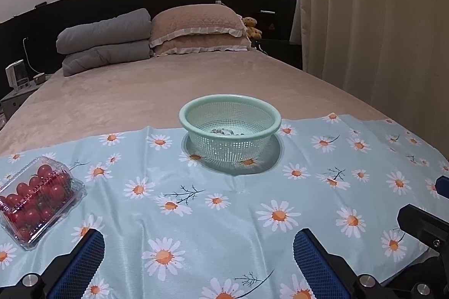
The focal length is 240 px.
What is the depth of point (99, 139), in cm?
54.7
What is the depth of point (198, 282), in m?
0.27
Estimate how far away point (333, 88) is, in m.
0.87
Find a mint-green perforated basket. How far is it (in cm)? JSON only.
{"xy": [229, 129], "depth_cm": 56.5}
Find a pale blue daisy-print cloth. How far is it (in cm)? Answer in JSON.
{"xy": [199, 289], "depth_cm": 26.6}
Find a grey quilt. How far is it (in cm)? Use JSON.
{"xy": [131, 27], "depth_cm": 125.8}
